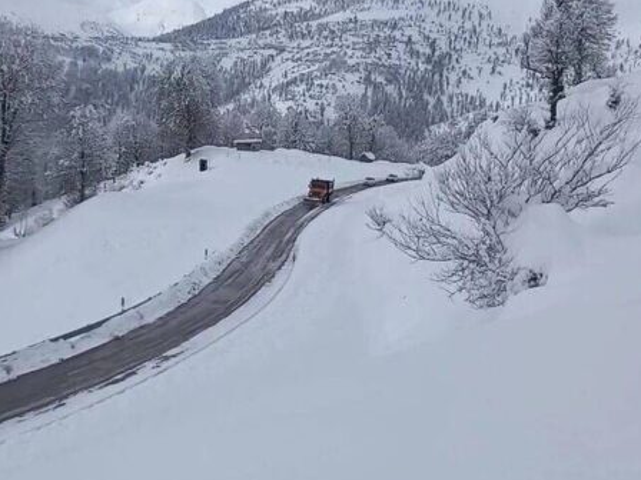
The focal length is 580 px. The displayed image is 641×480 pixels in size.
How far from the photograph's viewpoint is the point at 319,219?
42.7 meters

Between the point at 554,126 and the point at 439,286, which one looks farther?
the point at 554,126

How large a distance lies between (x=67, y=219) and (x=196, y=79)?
2992cm

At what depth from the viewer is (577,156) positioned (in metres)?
16.3

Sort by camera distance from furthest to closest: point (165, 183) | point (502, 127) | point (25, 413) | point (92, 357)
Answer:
point (165, 183) → point (502, 127) → point (92, 357) → point (25, 413)

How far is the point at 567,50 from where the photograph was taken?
144 feet

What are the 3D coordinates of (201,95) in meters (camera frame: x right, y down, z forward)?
(-13.36, -16.22, 63.71)

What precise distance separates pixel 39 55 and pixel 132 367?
27.7 meters

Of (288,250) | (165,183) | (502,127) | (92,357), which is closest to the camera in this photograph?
(92,357)

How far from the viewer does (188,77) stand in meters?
63.2

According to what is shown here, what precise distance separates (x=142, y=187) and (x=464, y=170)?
1706 inches

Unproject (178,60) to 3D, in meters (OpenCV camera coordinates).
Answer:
(-16.34, -20.59, 65.13)

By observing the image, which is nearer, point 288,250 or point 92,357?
point 92,357

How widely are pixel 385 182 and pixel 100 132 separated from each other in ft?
115

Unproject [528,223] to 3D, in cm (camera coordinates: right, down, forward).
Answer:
(540, -44, 1526)

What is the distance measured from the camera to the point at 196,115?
2527 inches

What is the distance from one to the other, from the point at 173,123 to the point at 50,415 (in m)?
51.9

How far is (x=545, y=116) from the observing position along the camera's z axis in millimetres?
45711

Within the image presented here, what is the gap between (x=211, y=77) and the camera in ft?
222

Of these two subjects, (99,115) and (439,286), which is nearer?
(439,286)

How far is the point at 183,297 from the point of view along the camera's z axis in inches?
1057

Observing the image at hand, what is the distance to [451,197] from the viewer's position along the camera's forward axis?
16.2m

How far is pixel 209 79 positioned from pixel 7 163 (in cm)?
3009
